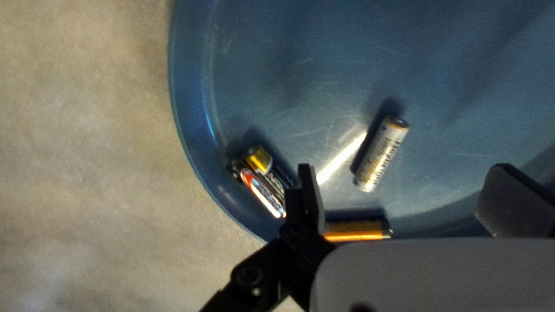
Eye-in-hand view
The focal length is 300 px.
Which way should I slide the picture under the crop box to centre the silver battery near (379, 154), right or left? left
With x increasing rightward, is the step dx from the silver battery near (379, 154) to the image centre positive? no
